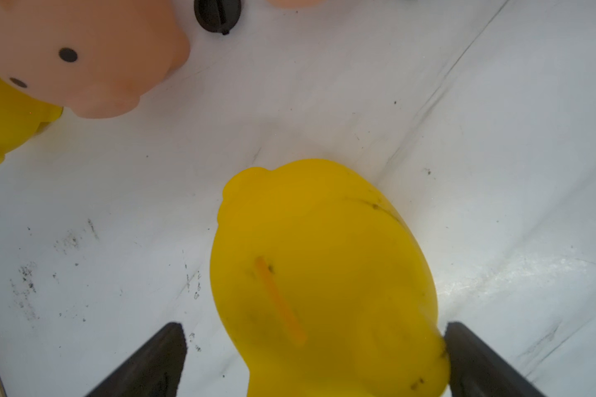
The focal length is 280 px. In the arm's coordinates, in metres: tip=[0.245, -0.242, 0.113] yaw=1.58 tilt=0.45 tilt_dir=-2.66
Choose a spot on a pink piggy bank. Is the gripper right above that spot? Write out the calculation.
Pink piggy bank: at (57, 9)
Where the gripper would land: (347, 247)
Offset right in the image ~ -0.122 m
Offset up in the image ~ 0.122 m
Image right, in the arm's axes = (cos(yaw), sin(yaw)) = (cos(1.58), sin(1.58)) = (-0.009, 1.000)
Image up, in the arm's axes = (-sin(yaw), cos(yaw)) = (-1.000, -0.009)
Move = offset right * image right + offset up * image up = -0.122 * (-0.009, 1.000) + 0.122 * (-1.000, -0.009) = (-0.121, -0.123) m
New position = tip + move = (0.245, -0.242) + (-0.121, -0.123) = (0.124, -0.365) m
Distance to move = sqrt((-0.121)**2 + (-0.123)**2) = 0.173 m
Lined up (within 0.02 m)? 0.173 >= 0.02, so no
